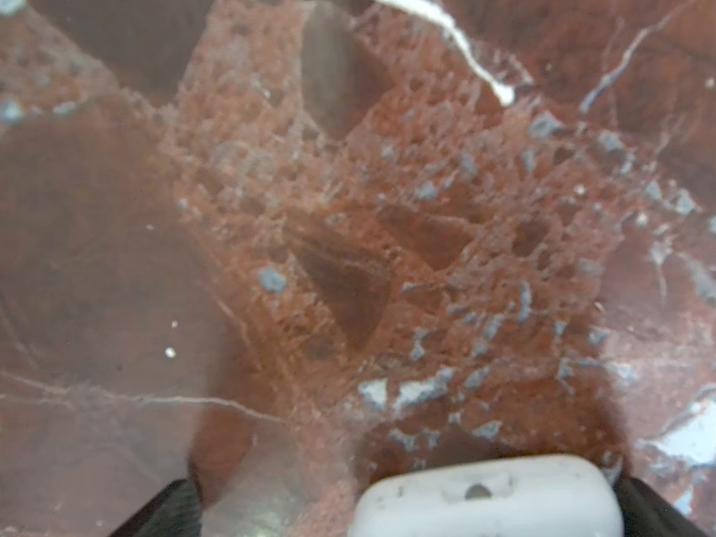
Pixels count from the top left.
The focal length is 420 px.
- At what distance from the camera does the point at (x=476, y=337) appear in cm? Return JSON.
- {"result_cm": 8.2}
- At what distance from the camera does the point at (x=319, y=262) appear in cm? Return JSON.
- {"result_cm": 8.1}
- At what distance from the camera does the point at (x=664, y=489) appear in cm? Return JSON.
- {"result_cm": 8.8}
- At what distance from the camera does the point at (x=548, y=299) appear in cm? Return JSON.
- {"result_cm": 7.7}
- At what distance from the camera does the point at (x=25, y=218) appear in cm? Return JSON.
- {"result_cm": 8.6}
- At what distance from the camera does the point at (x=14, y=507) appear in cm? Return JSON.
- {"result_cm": 11.1}
